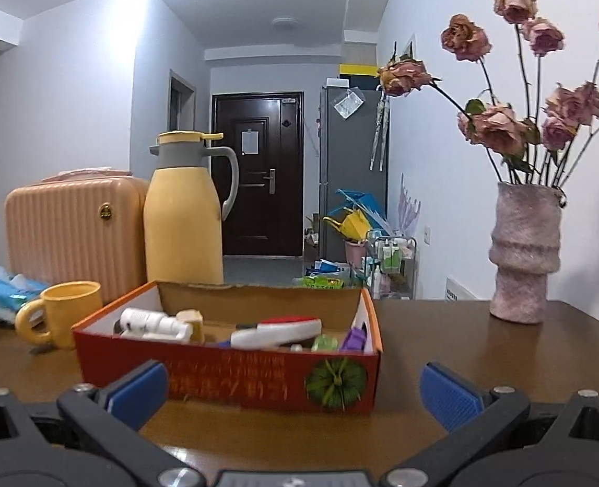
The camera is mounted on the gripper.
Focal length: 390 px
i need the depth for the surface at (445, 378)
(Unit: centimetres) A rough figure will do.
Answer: 12 centimetres
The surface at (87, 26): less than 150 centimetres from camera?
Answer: no
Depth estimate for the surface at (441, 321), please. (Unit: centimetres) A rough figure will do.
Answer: 61 centimetres
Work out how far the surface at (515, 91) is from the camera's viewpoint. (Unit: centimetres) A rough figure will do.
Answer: 95 centimetres
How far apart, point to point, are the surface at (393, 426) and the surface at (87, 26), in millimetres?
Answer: 3503 millimetres
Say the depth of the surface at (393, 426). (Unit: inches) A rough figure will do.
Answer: 13 inches
